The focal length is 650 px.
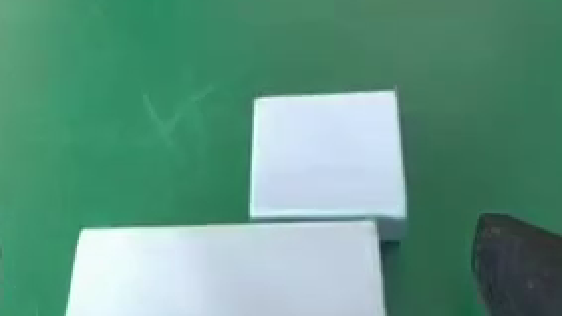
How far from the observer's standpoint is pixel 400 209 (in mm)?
123

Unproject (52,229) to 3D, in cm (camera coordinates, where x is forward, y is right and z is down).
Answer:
(13.7, -5.0, 1.6)

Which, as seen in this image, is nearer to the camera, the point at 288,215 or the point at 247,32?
the point at 288,215

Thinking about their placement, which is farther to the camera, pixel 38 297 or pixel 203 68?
pixel 203 68

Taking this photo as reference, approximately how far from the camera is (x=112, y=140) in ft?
0.487

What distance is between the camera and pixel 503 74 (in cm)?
15.1

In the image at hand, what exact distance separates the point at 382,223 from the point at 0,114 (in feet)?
0.318

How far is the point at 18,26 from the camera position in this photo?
0.171 metres

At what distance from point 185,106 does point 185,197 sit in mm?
25

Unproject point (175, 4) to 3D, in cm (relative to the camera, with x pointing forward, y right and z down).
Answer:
(17.1, -2.9, -4.2)

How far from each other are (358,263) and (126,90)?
7.4 cm

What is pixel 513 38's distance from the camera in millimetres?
157

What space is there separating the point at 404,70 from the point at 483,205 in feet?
0.125

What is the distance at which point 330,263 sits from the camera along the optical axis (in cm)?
11.7

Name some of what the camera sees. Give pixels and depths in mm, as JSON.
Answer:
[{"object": "cube", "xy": [328, 154], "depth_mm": 129}, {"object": "brick", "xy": [225, 305], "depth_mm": 115}]

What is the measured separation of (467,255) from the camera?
129 millimetres

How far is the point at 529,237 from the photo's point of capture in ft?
0.334
